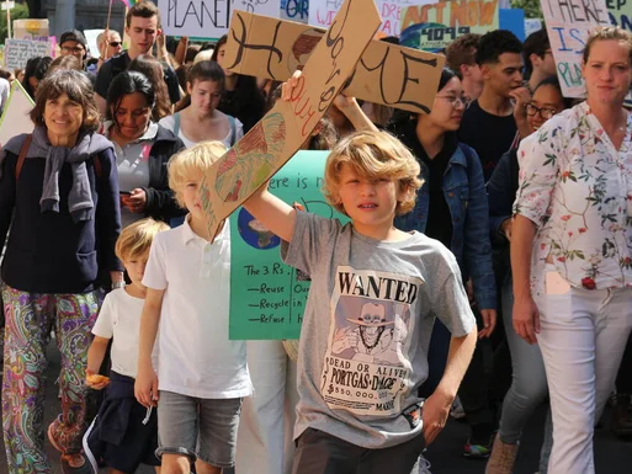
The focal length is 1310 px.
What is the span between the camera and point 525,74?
27.5ft

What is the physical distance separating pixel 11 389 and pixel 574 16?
132 inches

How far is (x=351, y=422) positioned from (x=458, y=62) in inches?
185

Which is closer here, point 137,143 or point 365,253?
point 365,253

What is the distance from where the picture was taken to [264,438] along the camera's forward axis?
5.27m

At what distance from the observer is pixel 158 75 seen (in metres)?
7.42

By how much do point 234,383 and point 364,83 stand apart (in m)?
1.23

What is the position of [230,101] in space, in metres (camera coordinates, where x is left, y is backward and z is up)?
(0.51, -7.80, 0.81)

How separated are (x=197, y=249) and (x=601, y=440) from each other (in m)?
3.05

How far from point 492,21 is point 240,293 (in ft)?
18.9

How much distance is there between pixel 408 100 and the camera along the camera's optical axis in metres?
4.78

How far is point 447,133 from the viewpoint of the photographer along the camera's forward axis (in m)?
5.63

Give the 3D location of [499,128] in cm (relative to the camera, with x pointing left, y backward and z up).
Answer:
(-98, -703, 58)

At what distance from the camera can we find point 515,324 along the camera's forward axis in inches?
207

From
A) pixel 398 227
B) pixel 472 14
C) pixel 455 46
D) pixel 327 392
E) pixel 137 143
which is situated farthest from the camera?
pixel 472 14

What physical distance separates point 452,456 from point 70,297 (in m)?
2.15

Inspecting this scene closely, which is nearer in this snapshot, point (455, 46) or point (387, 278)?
point (387, 278)

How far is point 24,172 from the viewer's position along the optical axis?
568 cm

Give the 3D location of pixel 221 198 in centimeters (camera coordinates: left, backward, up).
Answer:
(27, -374, 11)

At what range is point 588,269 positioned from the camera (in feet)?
16.6

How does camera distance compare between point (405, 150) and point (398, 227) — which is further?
point (398, 227)

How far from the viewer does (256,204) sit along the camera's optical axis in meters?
3.85

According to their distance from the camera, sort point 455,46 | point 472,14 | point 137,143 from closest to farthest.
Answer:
point 137,143 → point 455,46 → point 472,14
